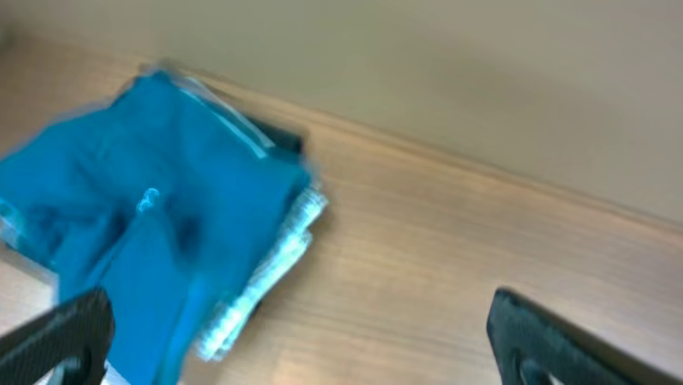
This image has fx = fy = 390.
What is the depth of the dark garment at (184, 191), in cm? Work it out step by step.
Real size ~ 21.9 cm
Edges: (59, 293), (253, 135)
Size in the image = sqrt((253 - 59)**2 + (293 - 135)**2) = 250 px
Distance from the camera = focal length * real size / size in the image = 390 * 21.9 / 250 = 34.2 cm
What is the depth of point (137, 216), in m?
0.321
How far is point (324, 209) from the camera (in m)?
0.471
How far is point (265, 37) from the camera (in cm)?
41.2
